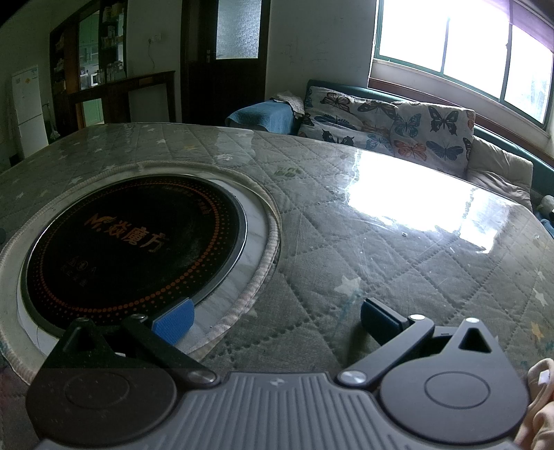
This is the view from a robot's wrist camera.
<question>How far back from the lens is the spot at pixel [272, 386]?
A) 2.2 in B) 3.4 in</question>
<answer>A) 2.2 in</answer>
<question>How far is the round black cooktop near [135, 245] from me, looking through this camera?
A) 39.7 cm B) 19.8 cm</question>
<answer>B) 19.8 cm</answer>
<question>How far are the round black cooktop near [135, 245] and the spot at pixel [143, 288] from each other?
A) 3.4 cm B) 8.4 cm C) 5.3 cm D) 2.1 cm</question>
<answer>C) 5.3 cm</answer>
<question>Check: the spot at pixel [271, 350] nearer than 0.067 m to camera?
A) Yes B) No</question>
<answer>B) No</answer>
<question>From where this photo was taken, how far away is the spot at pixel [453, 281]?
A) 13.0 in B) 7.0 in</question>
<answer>B) 7.0 in</answer>
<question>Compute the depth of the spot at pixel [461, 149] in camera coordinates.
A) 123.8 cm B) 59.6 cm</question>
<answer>A) 123.8 cm</answer>
